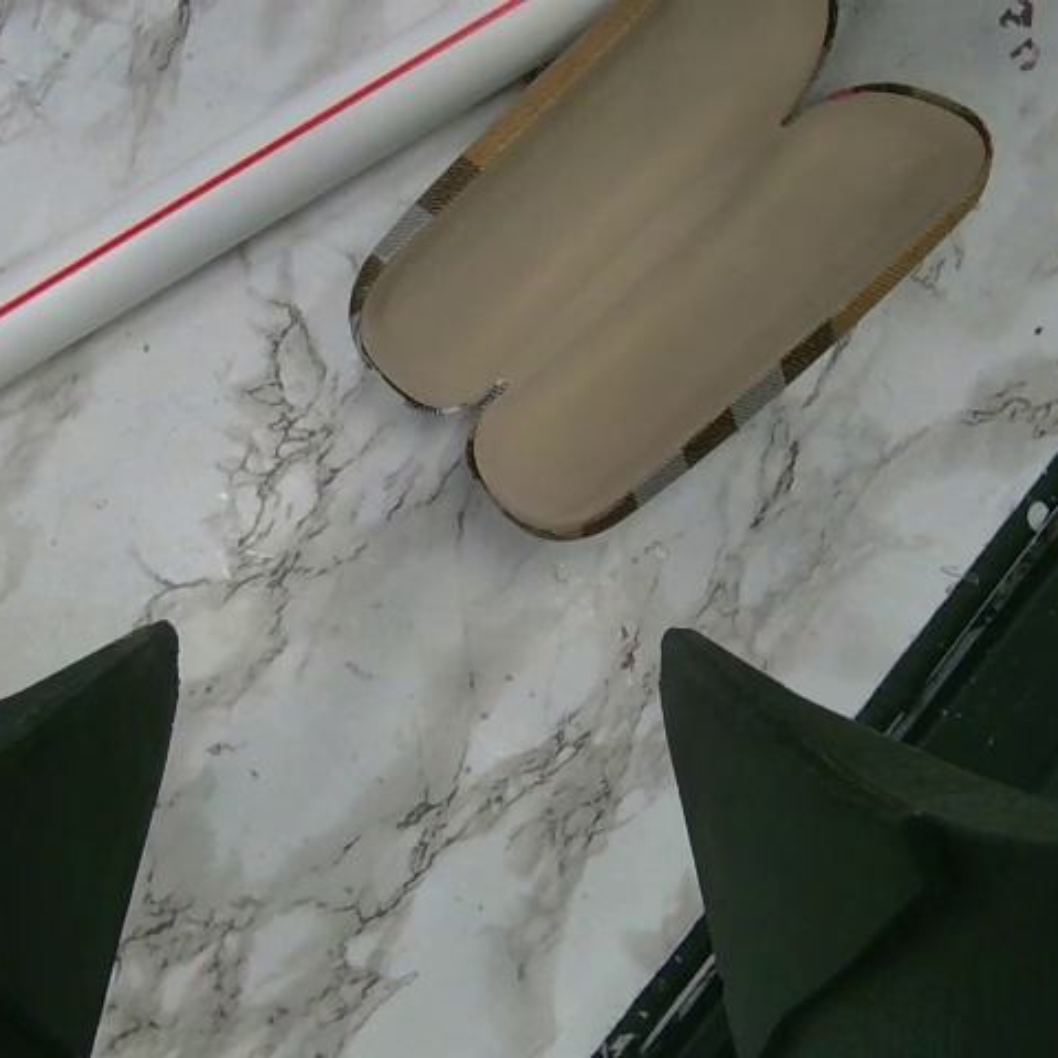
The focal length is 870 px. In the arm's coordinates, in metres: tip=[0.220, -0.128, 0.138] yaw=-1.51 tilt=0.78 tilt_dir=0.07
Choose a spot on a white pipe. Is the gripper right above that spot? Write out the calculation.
White pipe: pixel (472, 49)
Where the gripper would land: (439, 561)
Error right in the image ≈ 0.011 m
Error up in the image ≈ 0.141 m
Image right, in the arm's axes = (cos(yaw), sin(yaw)) = (cos(-1.51), sin(-1.51)) = (0.061, -0.998)
Image up, in the arm's axes = (-sin(yaw), cos(yaw)) = (0.998, 0.061)
Move = error right × image right + error up × image up = 0.011 × (0.061, -0.998) + 0.141 × (0.998, 0.061) = (0.141, -0.002) m
New position = tip + move = (0.220, -0.128) + (0.141, -0.002) = (0.361, -0.130) m
Length of the move = √(0.141² + (-0.002)²) = 0.141 m
Lined up (within 0.02 m)? 0.141 ≥ 0.02, so no
